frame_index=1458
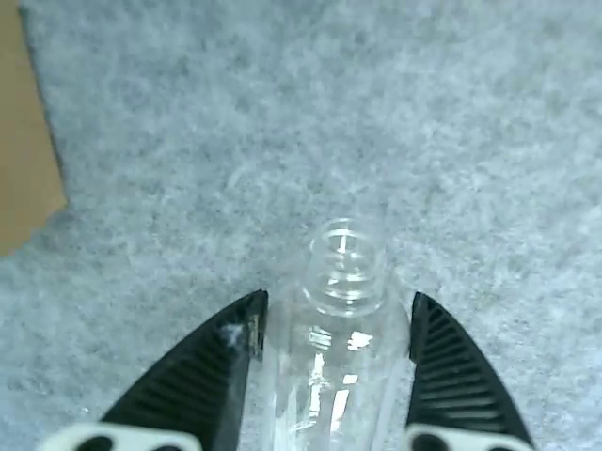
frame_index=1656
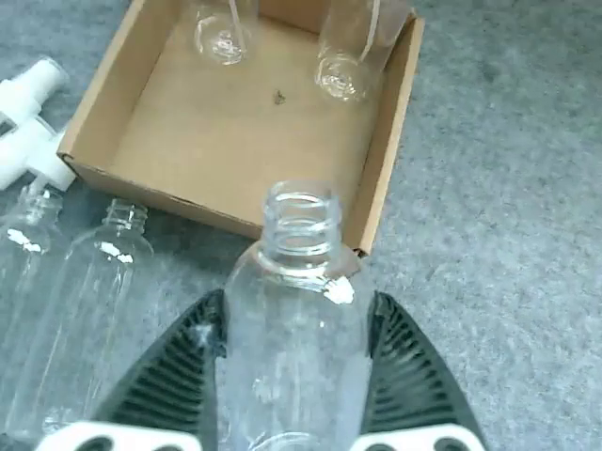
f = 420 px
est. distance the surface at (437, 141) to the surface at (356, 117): 2.2 inches
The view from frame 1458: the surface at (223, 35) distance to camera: 4.1 inches
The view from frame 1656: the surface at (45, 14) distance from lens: 10.2 inches
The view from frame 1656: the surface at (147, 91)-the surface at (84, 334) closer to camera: The surface at (84, 334)
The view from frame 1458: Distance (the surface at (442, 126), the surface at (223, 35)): 2.3 inches
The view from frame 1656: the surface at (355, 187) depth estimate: 10.1 inches
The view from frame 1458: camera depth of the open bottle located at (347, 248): 5.0 inches
